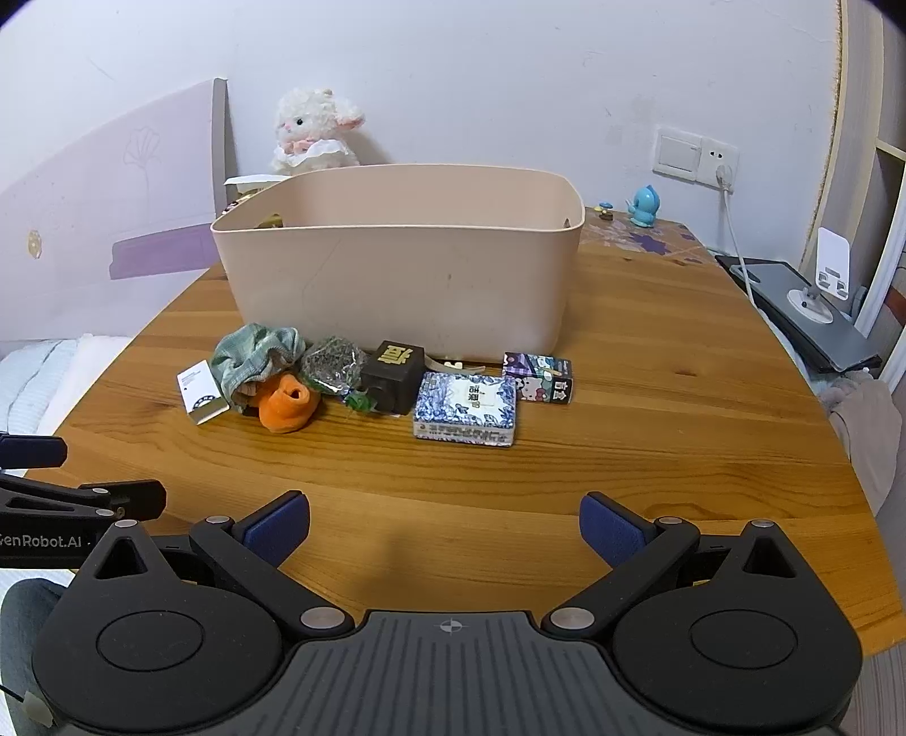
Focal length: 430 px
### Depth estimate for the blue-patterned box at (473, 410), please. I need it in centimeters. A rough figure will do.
26

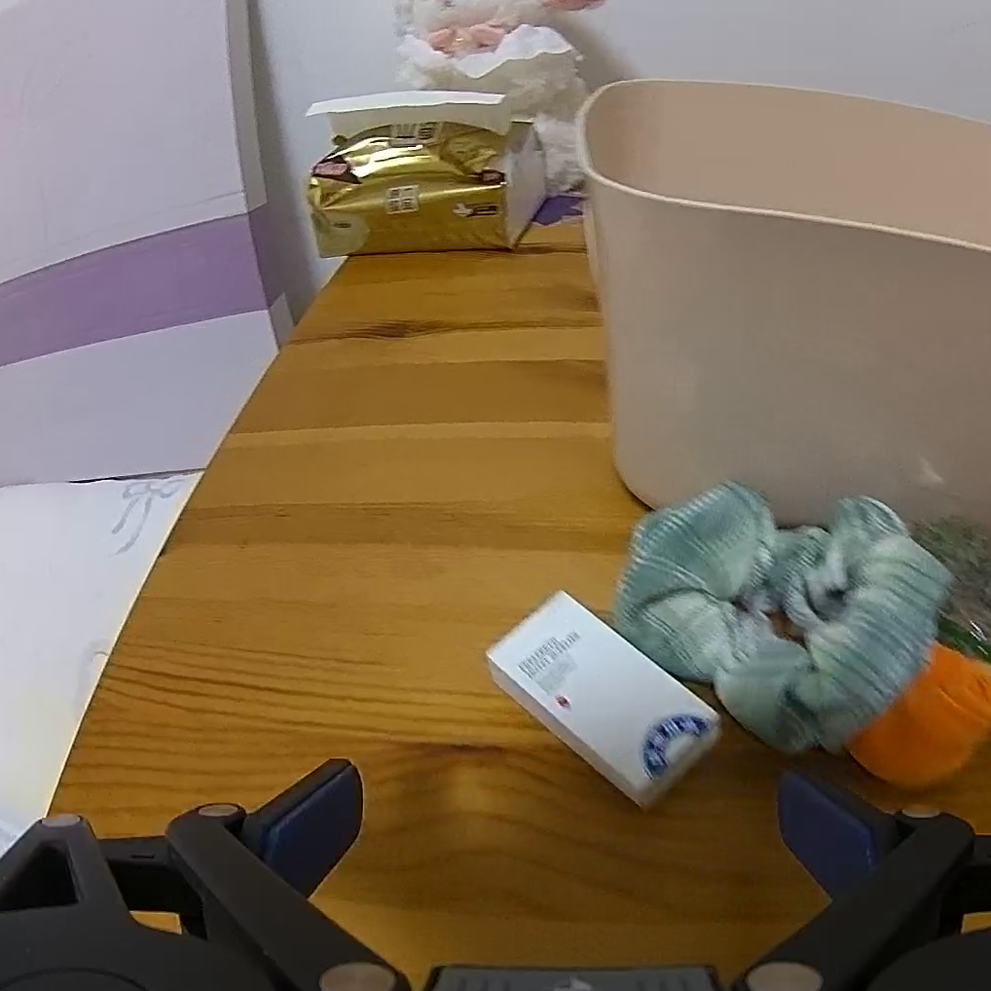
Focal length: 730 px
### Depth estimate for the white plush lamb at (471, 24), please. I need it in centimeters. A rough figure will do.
39

